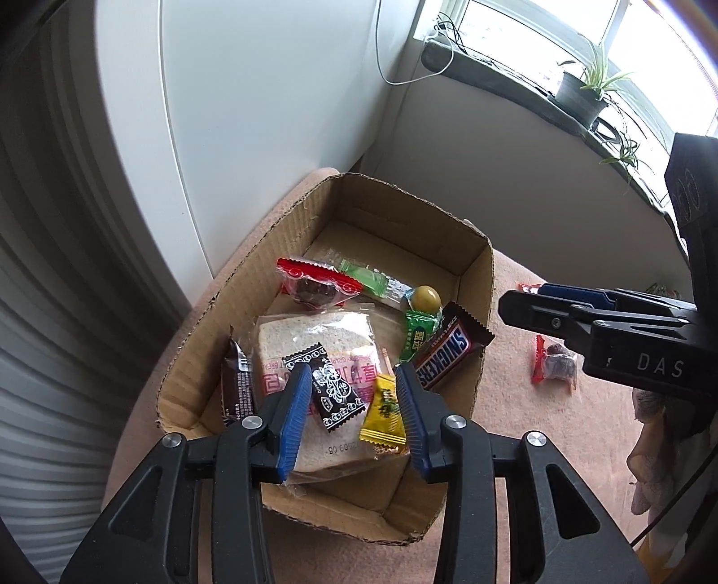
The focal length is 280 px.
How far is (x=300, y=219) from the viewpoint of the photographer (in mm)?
225

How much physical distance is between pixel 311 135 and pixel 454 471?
0.36 m

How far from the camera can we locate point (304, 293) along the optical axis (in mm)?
186

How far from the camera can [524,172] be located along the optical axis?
0.56 meters

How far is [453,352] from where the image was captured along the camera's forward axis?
0.18 meters

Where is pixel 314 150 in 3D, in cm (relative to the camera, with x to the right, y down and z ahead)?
(-5.4, -20.3, 33.8)

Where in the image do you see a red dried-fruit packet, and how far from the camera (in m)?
(557,361), 0.233 m

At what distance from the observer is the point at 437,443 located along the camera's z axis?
7.1cm

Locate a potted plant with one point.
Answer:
(583,90)

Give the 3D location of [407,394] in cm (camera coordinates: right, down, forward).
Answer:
(2.0, 3.5, 9.5)

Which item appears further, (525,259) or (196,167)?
(525,259)

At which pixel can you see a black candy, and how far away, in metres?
[334,391], 0.151 metres

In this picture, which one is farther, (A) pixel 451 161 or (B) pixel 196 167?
(A) pixel 451 161

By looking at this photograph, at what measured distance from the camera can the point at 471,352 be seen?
6.87 inches

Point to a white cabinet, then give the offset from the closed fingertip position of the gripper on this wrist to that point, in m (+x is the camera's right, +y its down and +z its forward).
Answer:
(251, 112), offset (-0.082, -0.185, 0.044)

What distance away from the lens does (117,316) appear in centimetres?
25.0

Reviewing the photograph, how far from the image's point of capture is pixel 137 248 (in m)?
0.15

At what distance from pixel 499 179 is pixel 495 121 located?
165mm

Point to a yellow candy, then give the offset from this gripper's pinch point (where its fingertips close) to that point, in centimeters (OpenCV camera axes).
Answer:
(385, 413), offset (1.9, 3.4, 2.5)

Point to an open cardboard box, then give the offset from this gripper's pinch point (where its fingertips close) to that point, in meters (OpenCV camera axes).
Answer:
(475, 251), offset (0.119, -0.081, 0.119)

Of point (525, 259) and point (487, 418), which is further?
point (525, 259)

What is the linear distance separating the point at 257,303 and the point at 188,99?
0.15 metres

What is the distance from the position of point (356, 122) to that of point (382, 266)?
0.34m
